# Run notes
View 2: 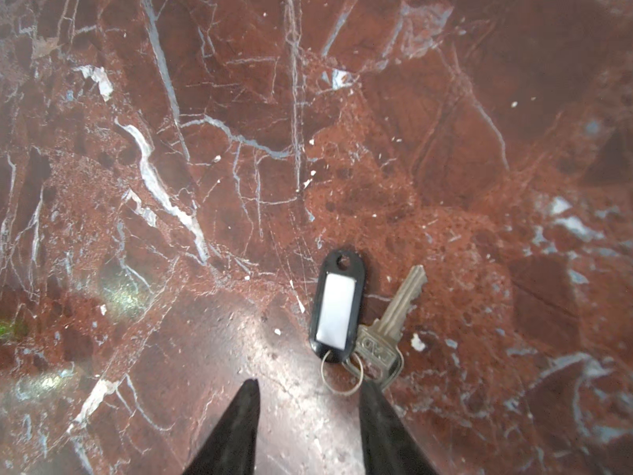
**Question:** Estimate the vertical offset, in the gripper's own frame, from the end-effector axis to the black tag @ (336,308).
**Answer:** Up by 6 mm.

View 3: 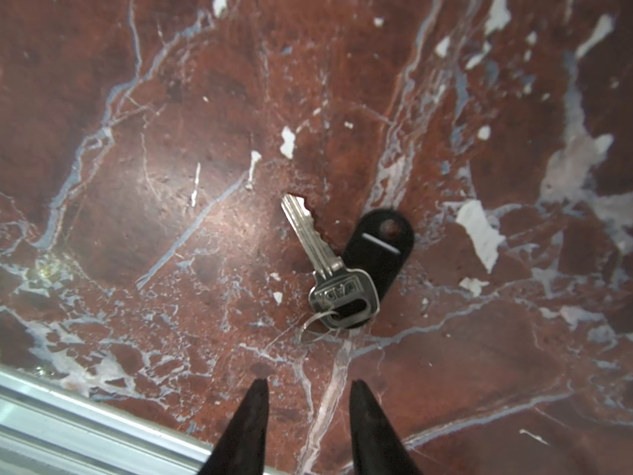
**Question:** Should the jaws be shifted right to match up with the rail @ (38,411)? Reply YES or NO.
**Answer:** NO.

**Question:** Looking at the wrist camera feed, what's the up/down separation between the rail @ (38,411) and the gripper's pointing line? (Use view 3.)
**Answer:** Down by 52 mm.

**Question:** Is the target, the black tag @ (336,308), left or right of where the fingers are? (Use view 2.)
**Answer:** Right.

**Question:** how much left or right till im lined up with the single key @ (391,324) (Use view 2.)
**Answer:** Right by 39 mm.

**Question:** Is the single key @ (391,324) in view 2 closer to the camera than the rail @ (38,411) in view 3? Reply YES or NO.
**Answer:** YES.

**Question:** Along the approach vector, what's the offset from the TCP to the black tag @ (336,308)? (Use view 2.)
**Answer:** Around 34 mm.

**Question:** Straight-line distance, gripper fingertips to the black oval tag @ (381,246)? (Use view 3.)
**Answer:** Around 56 mm.

